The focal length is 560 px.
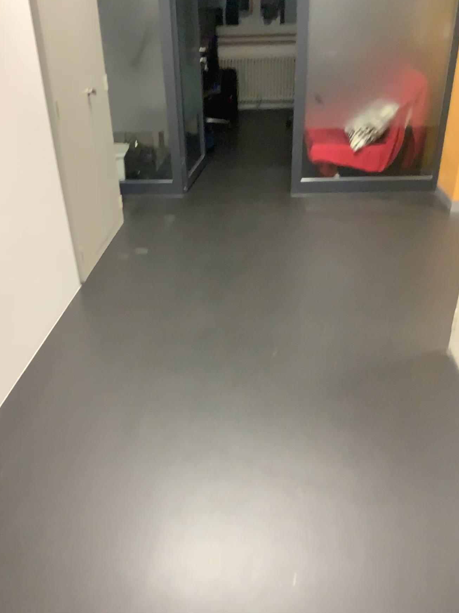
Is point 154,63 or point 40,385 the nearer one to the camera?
point 40,385

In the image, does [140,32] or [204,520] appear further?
[140,32]

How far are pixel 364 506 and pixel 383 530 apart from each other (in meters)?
0.10

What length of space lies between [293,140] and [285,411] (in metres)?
2.94

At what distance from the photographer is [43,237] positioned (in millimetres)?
2686

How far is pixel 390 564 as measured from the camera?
1.59 m

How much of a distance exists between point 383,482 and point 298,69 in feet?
10.8

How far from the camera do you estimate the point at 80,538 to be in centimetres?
169

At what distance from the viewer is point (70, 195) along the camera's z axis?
303 centimetres

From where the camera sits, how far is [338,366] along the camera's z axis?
248 centimetres

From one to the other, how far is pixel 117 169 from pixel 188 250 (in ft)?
3.34

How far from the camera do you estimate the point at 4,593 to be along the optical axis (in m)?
1.54

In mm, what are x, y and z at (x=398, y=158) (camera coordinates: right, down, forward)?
(1353, -1179, 4458)

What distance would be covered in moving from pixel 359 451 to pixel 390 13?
3301 mm

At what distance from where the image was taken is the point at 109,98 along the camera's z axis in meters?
4.33

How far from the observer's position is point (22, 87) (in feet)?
8.06

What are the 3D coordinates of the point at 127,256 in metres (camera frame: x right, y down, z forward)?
(-0.66, -0.33, 3.62)

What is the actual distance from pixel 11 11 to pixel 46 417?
5.59 feet

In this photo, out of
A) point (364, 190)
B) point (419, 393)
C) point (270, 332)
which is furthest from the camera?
point (364, 190)

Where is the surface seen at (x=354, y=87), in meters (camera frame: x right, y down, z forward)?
(0.94, -1.65, 4.21)

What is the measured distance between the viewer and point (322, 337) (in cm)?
269

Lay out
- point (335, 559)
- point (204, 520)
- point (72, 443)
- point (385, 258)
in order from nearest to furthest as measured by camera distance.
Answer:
point (335, 559) < point (204, 520) < point (72, 443) < point (385, 258)
